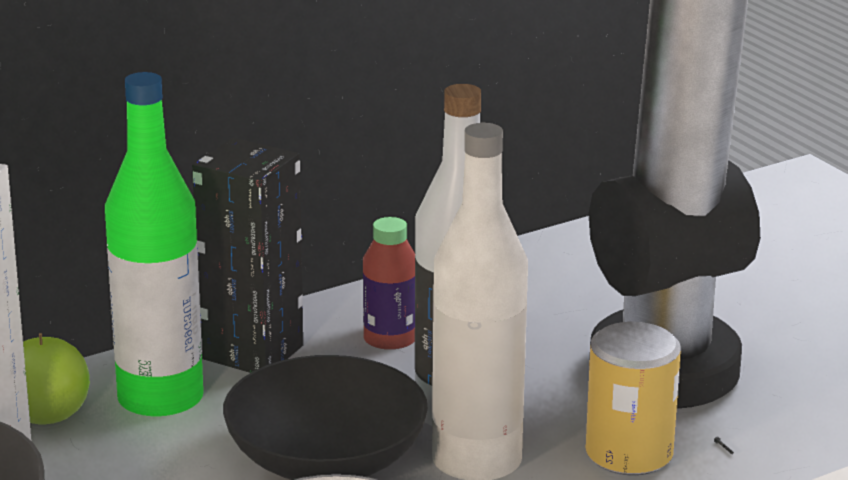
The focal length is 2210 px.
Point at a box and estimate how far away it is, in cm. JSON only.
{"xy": [249, 254], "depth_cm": 192.8}
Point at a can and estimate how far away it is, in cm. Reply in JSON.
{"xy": [632, 398], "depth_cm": 180.1}
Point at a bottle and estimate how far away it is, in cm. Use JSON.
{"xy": [389, 287], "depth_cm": 199.5}
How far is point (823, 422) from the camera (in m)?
1.916
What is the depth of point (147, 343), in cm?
188.4
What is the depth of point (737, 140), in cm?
409.7
